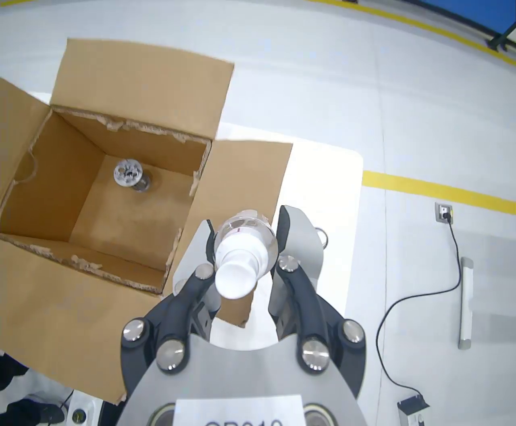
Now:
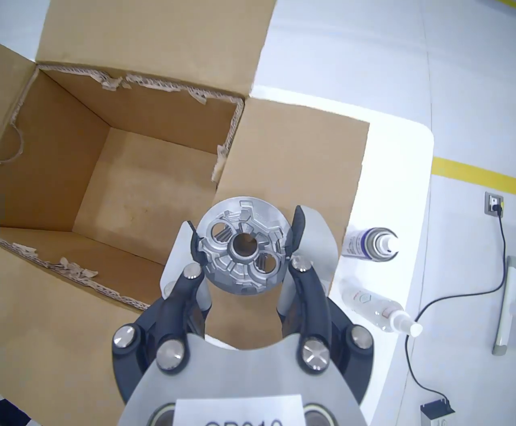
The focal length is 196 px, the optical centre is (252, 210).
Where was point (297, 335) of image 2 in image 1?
on the gripper
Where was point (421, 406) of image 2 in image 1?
[398, 403]
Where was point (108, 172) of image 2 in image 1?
[102, 192]
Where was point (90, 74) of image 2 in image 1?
[97, 118]
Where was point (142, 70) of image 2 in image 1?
[139, 119]
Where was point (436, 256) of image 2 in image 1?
[396, 260]
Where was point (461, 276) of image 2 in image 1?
[420, 276]
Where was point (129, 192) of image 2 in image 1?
[121, 208]
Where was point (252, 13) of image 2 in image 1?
[215, 83]
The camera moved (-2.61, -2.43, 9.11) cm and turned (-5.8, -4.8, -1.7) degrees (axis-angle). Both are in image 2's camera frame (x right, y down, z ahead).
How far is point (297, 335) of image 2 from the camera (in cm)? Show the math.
In image 1: it moves with the camera, so can't triangulate
Depth ≈ 6.3 cm
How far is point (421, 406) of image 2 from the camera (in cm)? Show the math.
In image 1: (398, 403)
Lens distortion: too large to triangulate
Depth ≈ 73.3 cm
